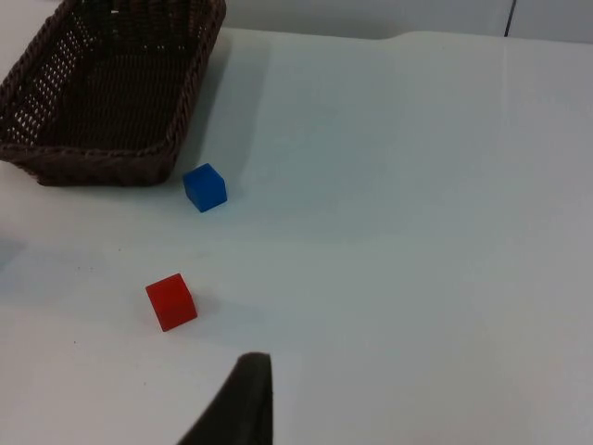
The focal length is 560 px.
distance camera point x=568, y=301
Answer in meters. No need to be exact.
0.46 metres
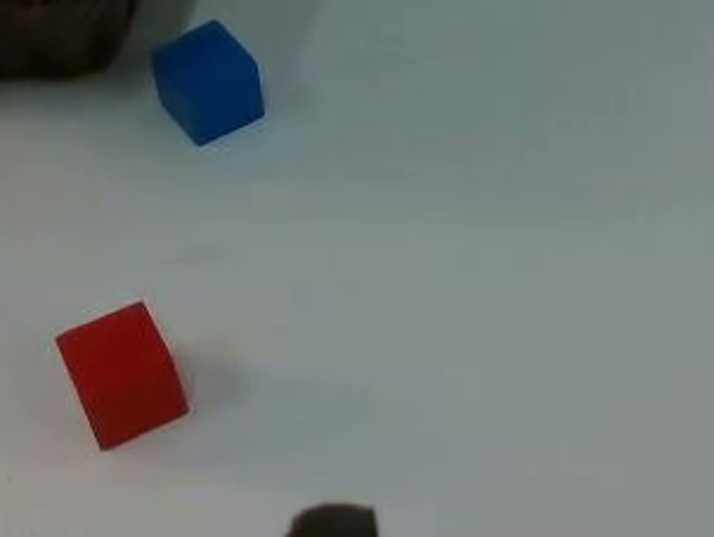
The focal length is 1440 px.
distance camera point x=485, y=299
Answer in meters. No need to be exact.
0.48 metres
